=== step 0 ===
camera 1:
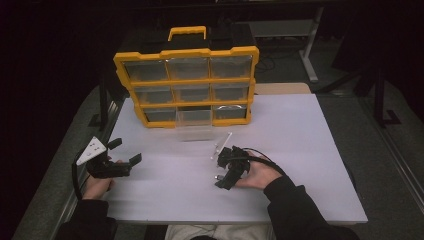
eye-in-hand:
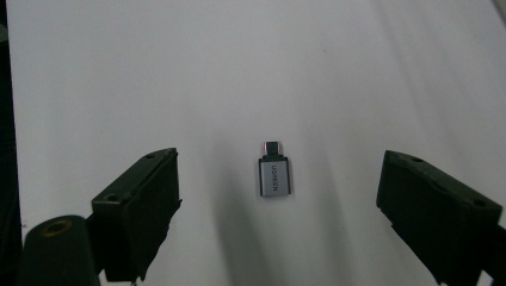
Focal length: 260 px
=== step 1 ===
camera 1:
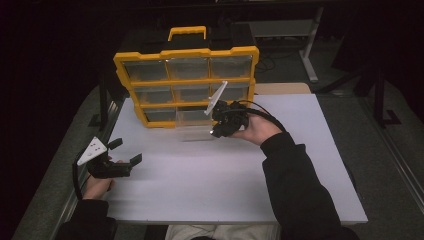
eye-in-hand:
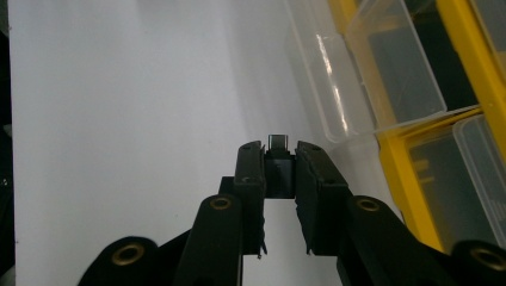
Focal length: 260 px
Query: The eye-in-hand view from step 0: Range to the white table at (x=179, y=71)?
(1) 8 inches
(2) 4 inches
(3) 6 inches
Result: 3
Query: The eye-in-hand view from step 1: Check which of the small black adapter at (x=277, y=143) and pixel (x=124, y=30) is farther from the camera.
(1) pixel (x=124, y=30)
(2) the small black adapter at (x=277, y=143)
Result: 1
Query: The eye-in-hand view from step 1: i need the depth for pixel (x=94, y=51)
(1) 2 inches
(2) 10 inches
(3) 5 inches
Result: 2
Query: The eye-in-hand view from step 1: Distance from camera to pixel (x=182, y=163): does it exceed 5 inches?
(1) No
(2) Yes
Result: 2
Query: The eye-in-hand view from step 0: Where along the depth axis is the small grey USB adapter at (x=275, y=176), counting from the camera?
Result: 5 inches
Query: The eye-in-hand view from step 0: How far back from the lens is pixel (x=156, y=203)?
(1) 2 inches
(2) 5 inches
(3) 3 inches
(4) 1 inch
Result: 3
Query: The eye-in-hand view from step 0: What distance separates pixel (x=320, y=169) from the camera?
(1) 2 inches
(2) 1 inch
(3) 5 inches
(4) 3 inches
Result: 3
